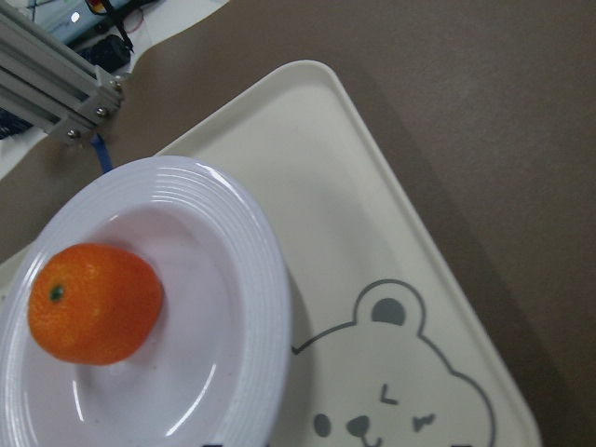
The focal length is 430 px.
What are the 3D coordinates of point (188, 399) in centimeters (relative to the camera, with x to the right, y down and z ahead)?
(-6.1, 9.8, 23.7)

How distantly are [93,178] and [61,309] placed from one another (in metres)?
0.16

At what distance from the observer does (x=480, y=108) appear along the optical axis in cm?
22.6

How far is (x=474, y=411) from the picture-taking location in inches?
7.28

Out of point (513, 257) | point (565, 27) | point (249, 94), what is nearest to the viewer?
point (513, 257)

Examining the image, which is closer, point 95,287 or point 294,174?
point 95,287

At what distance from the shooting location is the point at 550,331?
0.18 meters

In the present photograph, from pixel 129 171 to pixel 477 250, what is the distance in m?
0.20

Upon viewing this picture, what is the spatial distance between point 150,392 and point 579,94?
0.28 metres

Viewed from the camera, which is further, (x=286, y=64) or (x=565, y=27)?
(x=286, y=64)

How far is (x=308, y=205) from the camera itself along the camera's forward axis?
25.4cm

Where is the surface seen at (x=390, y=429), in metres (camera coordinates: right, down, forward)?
(0.042, 0.095, 0.197)

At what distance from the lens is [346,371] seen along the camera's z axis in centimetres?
21.4

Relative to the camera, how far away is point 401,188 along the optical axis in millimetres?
228

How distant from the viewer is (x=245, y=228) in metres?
0.21

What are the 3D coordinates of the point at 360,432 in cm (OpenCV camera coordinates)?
(2.9, 9.9, 20.2)

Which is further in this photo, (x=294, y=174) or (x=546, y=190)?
(x=294, y=174)

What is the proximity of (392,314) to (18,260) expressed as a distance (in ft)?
1.01

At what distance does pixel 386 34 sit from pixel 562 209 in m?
0.15

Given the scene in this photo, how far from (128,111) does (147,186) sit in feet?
0.48

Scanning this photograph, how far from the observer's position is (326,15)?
0.29m

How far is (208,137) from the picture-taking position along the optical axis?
304 millimetres

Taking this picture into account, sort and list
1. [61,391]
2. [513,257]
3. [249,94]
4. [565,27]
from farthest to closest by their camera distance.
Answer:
[249,94]
[61,391]
[565,27]
[513,257]
